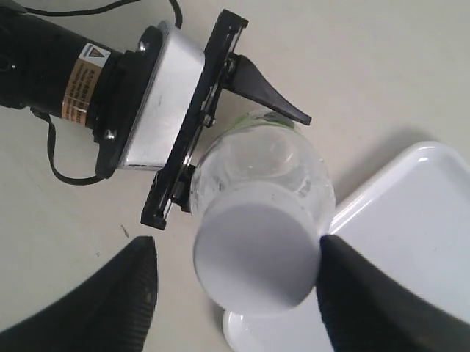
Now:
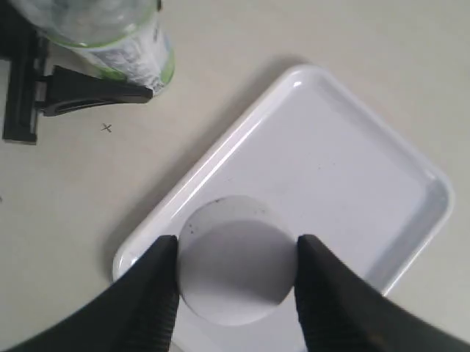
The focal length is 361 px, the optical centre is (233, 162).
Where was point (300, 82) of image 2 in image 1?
[425, 158]
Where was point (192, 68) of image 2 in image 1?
[316, 133]
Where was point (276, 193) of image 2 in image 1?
[390, 266]
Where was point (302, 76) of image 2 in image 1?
[428, 152]
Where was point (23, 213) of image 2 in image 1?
hidden
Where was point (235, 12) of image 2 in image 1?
[364, 82]
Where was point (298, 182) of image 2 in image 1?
[414, 258]
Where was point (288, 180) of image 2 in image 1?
[403, 254]
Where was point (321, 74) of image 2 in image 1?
[448, 152]
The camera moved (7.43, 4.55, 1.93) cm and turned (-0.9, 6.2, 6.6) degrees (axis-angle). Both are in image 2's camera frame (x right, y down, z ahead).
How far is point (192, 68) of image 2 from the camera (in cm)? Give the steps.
Same point in image 1: (316, 133)
Lens distortion: small
With the camera's turn undone = (316, 133) rotated by (0.9, -6.2, -6.6) degrees = (272, 121)
Parallax in x = 272 - 192 = 80 px
Pixels from centre = 272 - 233 = 39 px
Depth = (focal length · move right - pixels from centre · move ahead) / parallax = (361 · 7.43 - 39 · 1.93) / 80 = (2682.23 - 75.27) / 80 = 2606.96 / 80 = 32.6 cm
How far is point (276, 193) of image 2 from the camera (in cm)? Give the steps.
Same point in image 1: (390, 266)
Lens distortion: small
With the camera's turn undone = (390, 266) rotated by (0.9, -6.2, -6.6) degrees = (355, 240)
Parallax in x = 355 - 276 = 79 px
Pixels from centre = 355 - 233 = 122 px
Depth = (focal length · move right - pixels from centre · move ahead) / parallax = (361 · 7.43 - 122 · 1.93) / 79 = (2682.23 - 235.46) / 79 = 2446.77 / 79 = 31.0 cm
